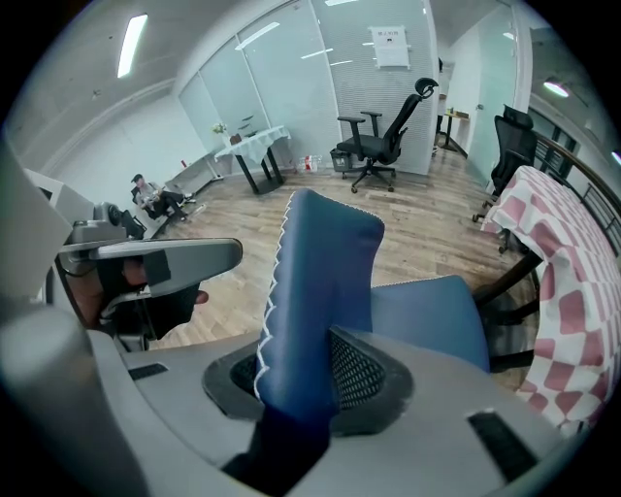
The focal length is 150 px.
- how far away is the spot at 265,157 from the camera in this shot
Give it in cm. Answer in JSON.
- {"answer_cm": 216.3}
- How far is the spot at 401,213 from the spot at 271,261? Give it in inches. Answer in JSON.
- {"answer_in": 47.7}
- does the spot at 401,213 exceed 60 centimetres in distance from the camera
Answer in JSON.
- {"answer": true}
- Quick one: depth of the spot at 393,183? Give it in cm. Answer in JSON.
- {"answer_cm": 145.1}
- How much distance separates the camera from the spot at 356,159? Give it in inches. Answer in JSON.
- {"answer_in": 67.3}
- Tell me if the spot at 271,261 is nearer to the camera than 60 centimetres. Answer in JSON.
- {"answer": false}
